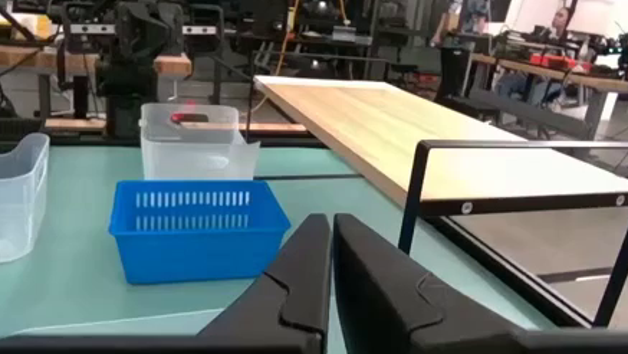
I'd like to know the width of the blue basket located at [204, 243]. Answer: About 14.5 cm.
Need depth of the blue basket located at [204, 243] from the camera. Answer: The blue basket located at [204, 243] sits about 40.1 cm away.
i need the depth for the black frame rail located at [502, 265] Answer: It's roughly 47.8 cm from the lens.
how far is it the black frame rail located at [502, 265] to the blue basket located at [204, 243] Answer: Roughly 30.2 cm in a straight line.
